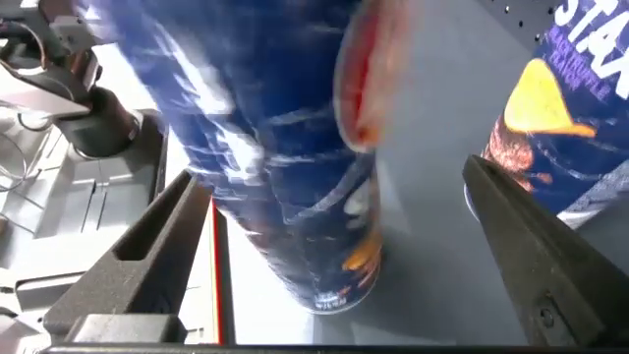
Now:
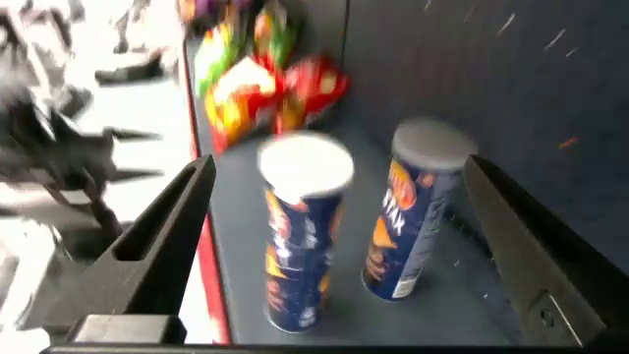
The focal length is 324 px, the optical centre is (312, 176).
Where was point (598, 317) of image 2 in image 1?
on the gripper
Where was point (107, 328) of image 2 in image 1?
on the gripper
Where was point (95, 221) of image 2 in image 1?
[81, 104]
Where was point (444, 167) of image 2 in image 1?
out of view
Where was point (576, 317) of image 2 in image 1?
on the gripper
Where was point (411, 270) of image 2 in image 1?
[610, 193]
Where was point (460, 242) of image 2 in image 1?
out of view
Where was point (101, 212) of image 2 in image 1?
[87, 92]
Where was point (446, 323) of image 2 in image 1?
out of view
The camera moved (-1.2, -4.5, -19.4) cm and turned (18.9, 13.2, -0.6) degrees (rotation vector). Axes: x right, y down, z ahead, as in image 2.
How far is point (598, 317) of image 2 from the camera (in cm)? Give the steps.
In image 1: it moves with the camera, so can't triangulate
Depth: about 6.4 cm
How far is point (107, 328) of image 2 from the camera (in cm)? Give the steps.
In image 1: it moves with the camera, so can't triangulate
Depth: about 6.2 cm
